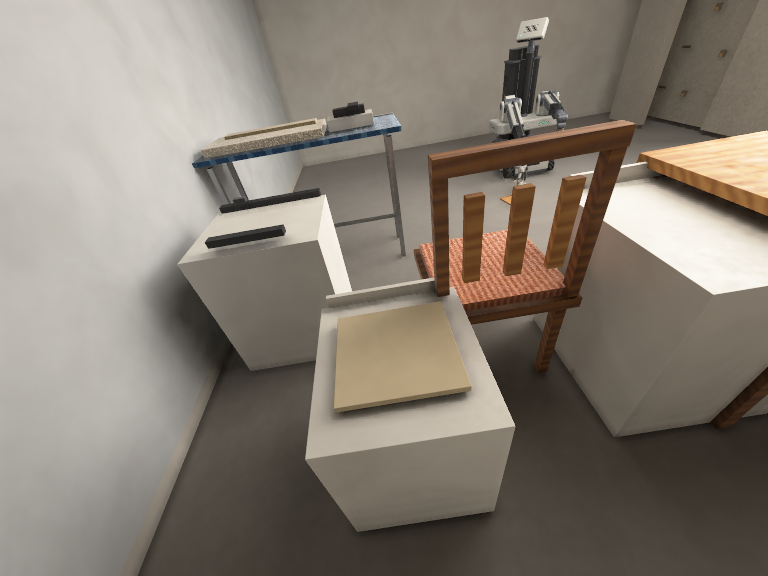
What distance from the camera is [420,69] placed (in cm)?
383.8

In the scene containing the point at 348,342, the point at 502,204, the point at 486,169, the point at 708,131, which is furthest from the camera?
the point at 708,131

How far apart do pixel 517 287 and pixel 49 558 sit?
1.508m

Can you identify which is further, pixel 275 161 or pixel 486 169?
pixel 275 161

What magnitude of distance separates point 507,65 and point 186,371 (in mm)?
3453

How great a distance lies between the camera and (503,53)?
3812mm

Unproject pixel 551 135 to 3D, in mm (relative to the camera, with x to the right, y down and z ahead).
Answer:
(399, -363, 723)

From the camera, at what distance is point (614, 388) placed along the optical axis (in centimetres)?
105.0

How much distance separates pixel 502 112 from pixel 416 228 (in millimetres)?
1416

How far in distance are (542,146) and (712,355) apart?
739 millimetres

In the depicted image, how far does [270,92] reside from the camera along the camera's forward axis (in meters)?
3.425

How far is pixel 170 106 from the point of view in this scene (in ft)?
5.160

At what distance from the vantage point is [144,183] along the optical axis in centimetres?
130.4

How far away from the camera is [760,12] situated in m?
2.552

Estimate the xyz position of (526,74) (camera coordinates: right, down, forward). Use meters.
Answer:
(1.272, -1.906, 2.713)

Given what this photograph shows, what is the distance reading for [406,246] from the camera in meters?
2.314

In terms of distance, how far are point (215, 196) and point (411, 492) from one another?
188.8cm

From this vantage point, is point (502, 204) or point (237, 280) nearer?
point (237, 280)

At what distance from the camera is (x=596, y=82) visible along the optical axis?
13.444 ft

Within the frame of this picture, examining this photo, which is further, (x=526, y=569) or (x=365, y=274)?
(x=365, y=274)

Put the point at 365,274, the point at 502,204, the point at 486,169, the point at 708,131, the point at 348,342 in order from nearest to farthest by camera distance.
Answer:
1. the point at 486,169
2. the point at 348,342
3. the point at 365,274
4. the point at 502,204
5. the point at 708,131

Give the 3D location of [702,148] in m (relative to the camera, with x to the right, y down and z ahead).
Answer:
(1.145, -0.502, 1.093)

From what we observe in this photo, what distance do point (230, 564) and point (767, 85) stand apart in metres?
4.849
